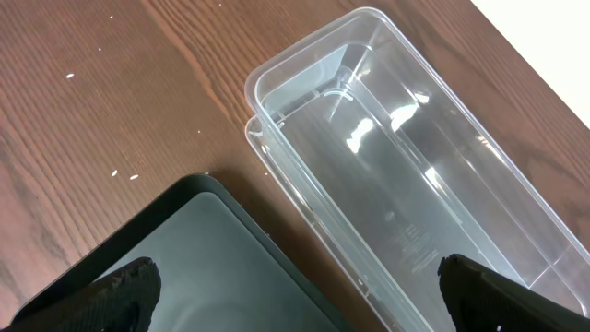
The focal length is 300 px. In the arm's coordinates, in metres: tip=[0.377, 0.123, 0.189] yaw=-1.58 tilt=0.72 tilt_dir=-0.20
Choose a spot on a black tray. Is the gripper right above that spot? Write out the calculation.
Black tray: pixel (195, 184)
Spot straight below the gripper: (262, 251)
Gap right in the picture ≈ -0.065 m
Gap up in the picture ≈ 0.059 m
Picture right, in the arm's axes = (cos(yaw), sin(yaw)) = (cos(-1.58), sin(-1.58)) = (-0.009, -1.000)
Picture up, in the arm's axes = (-sin(yaw), cos(yaw)) = (1.000, -0.009)
Move = gap right × picture right + gap up × picture up = -0.065 × (-0.009, -1.000) + 0.059 × (1.000, -0.009) = (0.060, 0.064) m
New position = tip + move = (0.377, 0.123) + (0.060, 0.064) = (0.437, 0.187) m
Distance to move = √(0.060² + 0.064²) = 0.088 m
Lined up (within 0.02 m)? 0.088 ≥ 0.02, so no
